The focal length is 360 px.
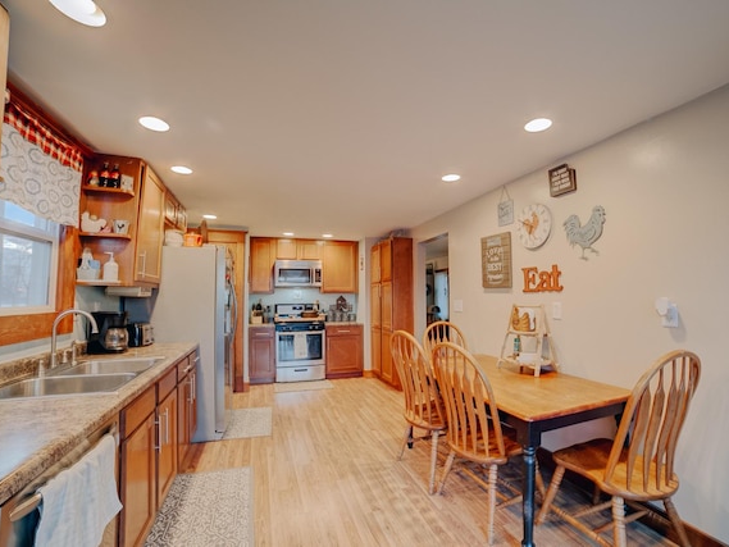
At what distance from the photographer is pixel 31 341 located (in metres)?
2.01

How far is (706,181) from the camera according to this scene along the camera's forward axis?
1679 millimetres

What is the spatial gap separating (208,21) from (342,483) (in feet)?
8.45

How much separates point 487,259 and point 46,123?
3.11m

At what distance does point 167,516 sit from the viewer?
2.10m

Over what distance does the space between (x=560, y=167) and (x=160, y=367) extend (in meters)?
2.80

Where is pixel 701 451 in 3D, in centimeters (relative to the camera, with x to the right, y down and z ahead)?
(161, 85, 167)

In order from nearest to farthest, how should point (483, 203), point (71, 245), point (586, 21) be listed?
point (586, 21) → point (71, 245) → point (483, 203)

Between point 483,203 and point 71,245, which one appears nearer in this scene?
point 71,245

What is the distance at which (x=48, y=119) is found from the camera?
6.56 feet

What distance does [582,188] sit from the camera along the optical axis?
91.4 inches

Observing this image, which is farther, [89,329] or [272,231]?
[272,231]

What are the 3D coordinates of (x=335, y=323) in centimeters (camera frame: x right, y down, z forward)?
(-45, 78, 570)

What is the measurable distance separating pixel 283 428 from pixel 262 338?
6.73 feet

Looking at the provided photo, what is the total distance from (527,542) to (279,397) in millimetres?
3424

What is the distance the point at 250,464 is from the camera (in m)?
2.74

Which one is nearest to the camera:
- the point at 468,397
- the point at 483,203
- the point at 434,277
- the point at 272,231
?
the point at 468,397

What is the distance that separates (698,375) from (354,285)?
485cm

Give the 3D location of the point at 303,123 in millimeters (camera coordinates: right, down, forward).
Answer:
(-335, -828, 2029)

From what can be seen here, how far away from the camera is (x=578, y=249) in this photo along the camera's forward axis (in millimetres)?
2347

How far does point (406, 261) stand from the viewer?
4850mm

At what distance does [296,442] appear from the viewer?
313cm

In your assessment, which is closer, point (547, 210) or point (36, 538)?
point (36, 538)
